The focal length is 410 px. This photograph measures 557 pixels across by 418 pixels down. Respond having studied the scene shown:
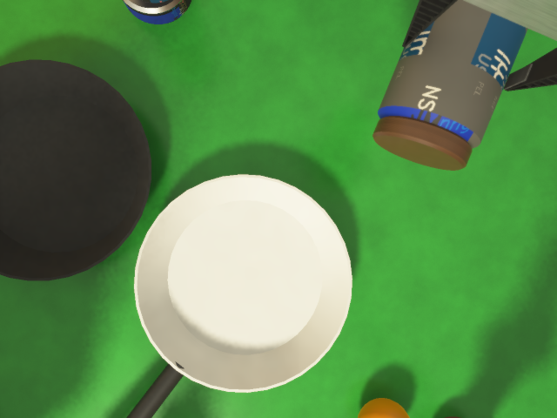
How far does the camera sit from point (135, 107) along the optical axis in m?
0.49

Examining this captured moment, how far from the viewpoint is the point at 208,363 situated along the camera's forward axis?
46.6cm

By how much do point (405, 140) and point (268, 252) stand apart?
0.25 m

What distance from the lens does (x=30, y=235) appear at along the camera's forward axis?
47.7 cm

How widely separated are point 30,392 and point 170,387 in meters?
0.18

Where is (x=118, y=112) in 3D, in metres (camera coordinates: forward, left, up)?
(0.467, 0.184, 0.111)

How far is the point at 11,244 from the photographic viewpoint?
1.543 ft

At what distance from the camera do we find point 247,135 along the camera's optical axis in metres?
0.49

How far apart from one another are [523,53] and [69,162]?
57.5 centimetres

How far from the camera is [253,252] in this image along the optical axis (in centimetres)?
48.9

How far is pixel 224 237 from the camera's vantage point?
488mm

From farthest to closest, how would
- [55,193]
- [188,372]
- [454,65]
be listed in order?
[55,193] → [188,372] → [454,65]

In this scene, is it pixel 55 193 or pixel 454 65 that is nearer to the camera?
pixel 454 65

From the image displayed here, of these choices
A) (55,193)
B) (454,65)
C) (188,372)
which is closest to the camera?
(454,65)

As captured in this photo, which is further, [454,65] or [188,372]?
[188,372]

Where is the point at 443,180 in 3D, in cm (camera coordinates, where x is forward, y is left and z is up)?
(50.5, -20.5, 3.5)

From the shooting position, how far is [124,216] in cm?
48.3

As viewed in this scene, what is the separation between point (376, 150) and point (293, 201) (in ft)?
0.41

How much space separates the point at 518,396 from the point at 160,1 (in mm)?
635

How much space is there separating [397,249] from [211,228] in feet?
0.75

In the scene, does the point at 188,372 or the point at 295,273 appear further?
the point at 295,273

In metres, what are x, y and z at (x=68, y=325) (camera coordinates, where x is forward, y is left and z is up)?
(0.482, 0.250, -0.138)

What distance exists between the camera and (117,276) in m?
0.48
